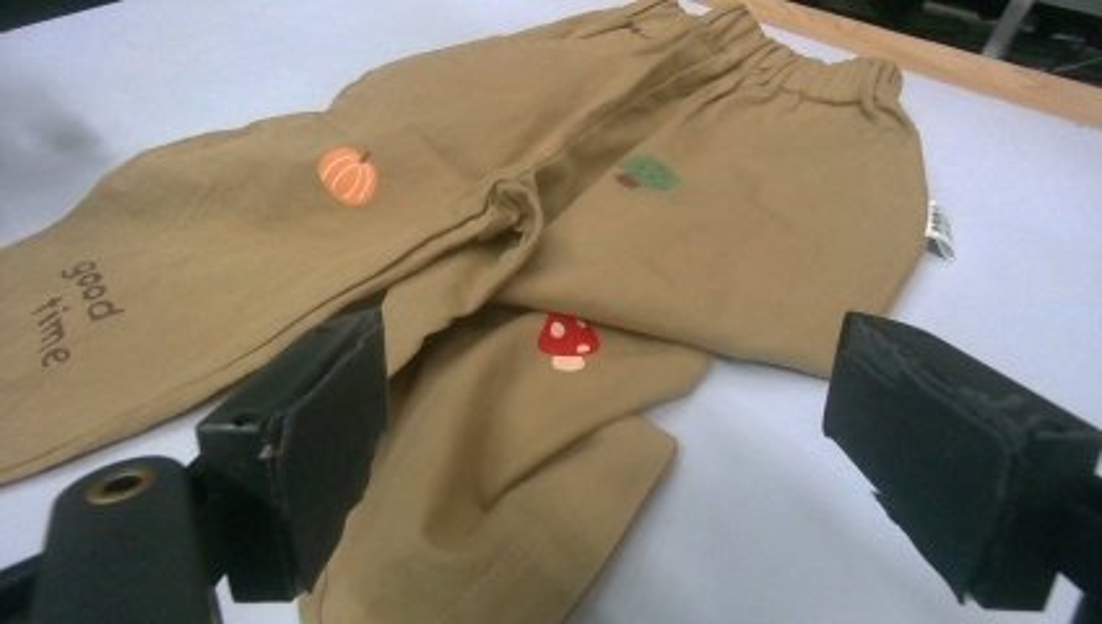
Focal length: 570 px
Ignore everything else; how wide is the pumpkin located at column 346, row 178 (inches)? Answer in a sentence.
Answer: To grasp the pumpkin located at column 346, row 178, the gripper must open about 1.1in.
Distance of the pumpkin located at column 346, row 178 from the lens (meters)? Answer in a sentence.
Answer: The pumpkin located at column 346, row 178 has a depth from the camera of 0.266m.
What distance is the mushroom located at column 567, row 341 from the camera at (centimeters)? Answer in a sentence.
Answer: Seen from the camera, the mushroom located at column 567, row 341 lies at a depth of 21.2cm.
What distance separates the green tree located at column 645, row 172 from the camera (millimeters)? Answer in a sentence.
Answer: Seen from the camera, the green tree located at column 645, row 172 lies at a depth of 269mm.
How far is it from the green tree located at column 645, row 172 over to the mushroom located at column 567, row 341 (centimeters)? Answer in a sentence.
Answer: From the green tree located at column 645, row 172 to the mushroom located at column 567, row 341 it is 10.3cm.
